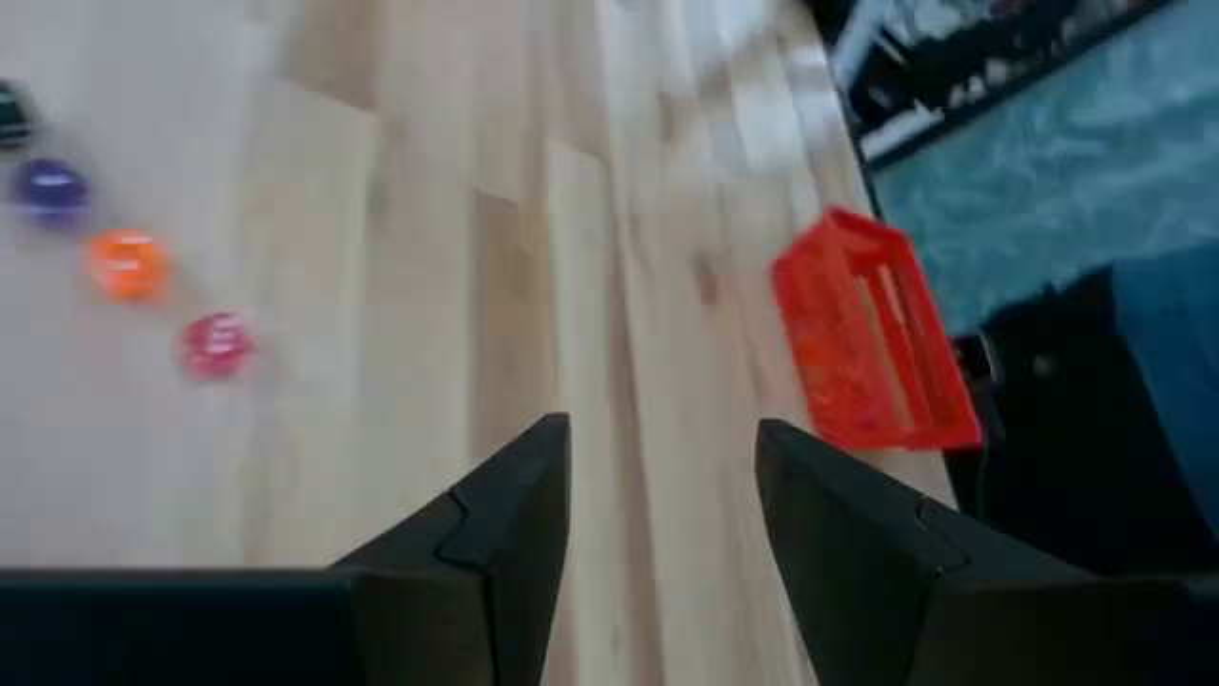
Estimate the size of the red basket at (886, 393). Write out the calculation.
Actual span ≈ 14.1 cm
Edges: (822, 217), (904, 446)
Span in pixels = √((904 − 822)² + (446 − 217)²) = 243 px
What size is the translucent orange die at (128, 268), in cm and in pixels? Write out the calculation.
Actual span ≈ 2.1 cm
Edges: (128, 229), (128, 298)
Span in pixels = 298 − 229 = 69 px
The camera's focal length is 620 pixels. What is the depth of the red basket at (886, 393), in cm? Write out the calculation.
Depth = focal length × actual span / span in pixels = 620 × 14.1 / 243 = 36.0 cm
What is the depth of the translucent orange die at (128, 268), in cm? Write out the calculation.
Depth = focal length × actual span / span in pixels = 620 × 2.1 / 69 = 18.9 cm
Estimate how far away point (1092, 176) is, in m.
1.927
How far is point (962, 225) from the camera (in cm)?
217.9
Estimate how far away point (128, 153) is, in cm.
19.3
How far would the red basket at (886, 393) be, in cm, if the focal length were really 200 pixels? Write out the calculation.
Depth = focal length × actual span / span in pixels = 200 × 14.1 / 243 = 11.6 cm
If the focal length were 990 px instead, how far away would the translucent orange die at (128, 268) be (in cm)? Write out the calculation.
Depth = focal length × actual span / span in pixels = 990 × 2.1 / 69 = 30.1 cm
